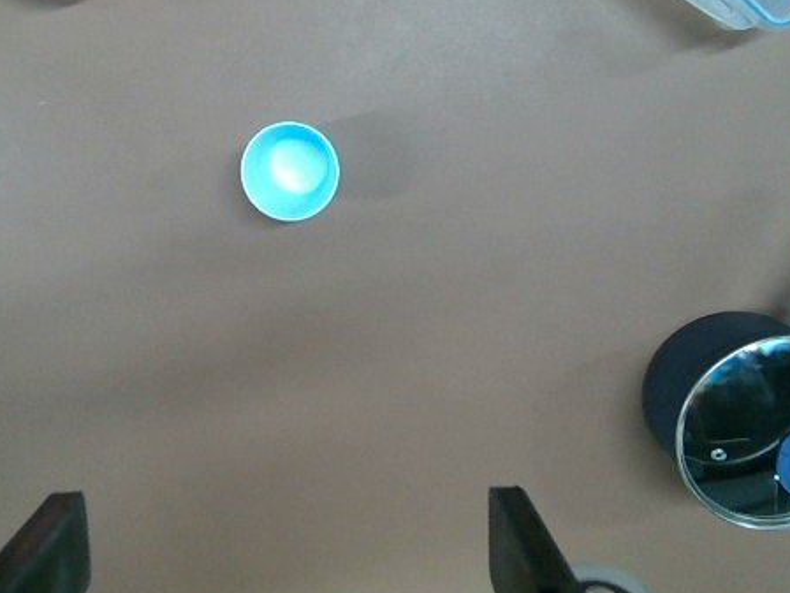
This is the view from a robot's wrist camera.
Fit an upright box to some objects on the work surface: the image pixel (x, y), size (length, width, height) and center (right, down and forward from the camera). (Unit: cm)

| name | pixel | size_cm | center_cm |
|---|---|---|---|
| blue cup | [289, 169] | [8.2, 8.0, 2.7] | [-9.0, -10.9, 58.7] |

